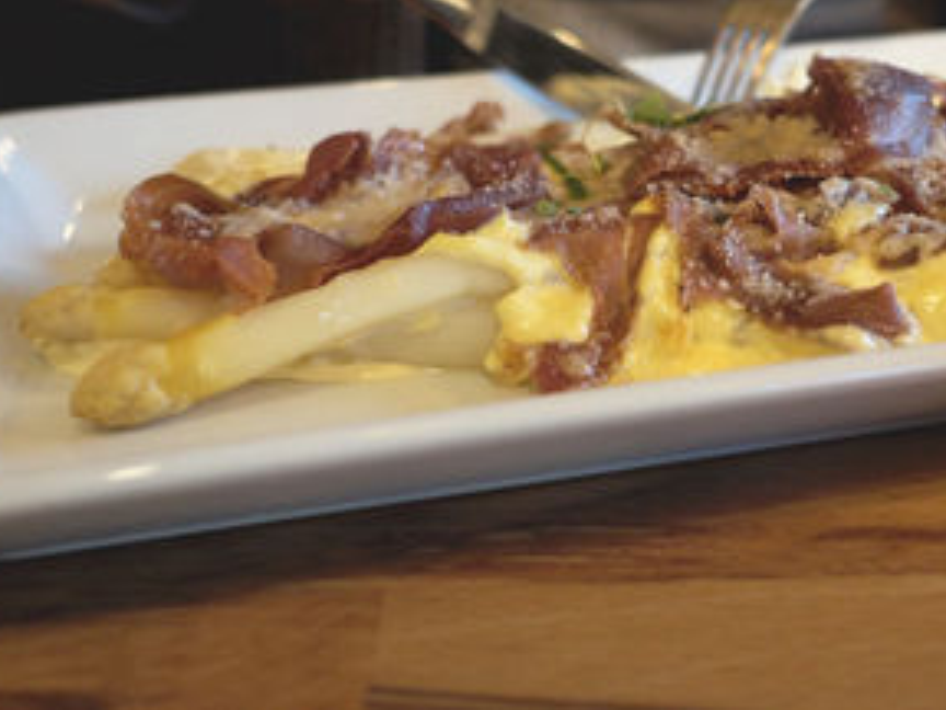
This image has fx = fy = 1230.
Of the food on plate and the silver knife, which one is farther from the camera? The silver knife is further away.
